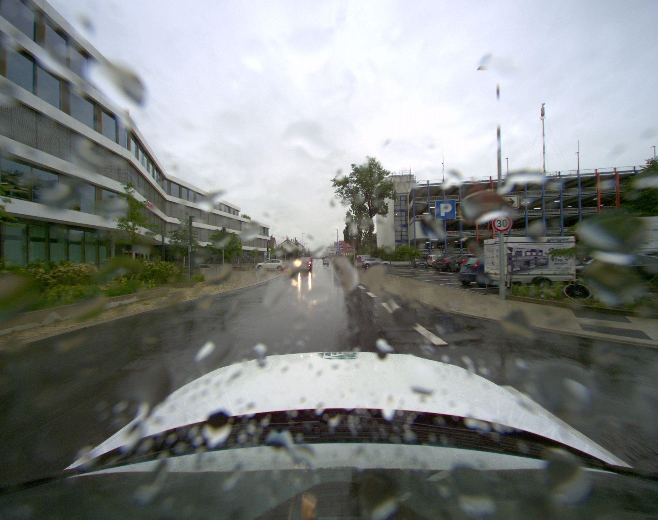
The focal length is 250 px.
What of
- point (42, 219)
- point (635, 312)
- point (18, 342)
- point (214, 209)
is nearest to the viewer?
point (18, 342)

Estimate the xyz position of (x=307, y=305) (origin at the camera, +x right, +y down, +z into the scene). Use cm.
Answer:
(-85, 153, 804)

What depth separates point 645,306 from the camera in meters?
6.34

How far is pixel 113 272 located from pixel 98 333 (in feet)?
32.9

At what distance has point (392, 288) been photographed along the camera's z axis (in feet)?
41.5

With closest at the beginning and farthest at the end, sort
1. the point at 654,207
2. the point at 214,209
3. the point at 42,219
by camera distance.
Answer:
the point at 42,219, the point at 654,207, the point at 214,209

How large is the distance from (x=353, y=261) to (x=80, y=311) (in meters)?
38.8

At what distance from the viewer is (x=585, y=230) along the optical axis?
7917 mm

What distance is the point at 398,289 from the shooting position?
498 inches

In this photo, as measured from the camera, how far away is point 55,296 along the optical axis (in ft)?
21.4

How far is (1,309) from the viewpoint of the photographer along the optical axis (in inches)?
211

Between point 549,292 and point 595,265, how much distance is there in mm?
1294

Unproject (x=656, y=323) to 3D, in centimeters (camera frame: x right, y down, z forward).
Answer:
(720, 143, 549)

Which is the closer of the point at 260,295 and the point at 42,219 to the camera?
the point at 260,295

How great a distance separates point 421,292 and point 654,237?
9.17 meters

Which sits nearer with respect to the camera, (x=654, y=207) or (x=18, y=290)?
(x=18, y=290)

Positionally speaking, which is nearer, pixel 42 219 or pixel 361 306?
pixel 361 306

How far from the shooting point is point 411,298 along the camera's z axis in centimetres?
973

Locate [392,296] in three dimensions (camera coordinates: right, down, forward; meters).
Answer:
(2.42, 1.54, 10.08)

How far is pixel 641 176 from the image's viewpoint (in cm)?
3563

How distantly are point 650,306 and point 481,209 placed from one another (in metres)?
5.48

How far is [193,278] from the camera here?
1465 centimetres

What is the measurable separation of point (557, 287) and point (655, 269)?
19.3 feet
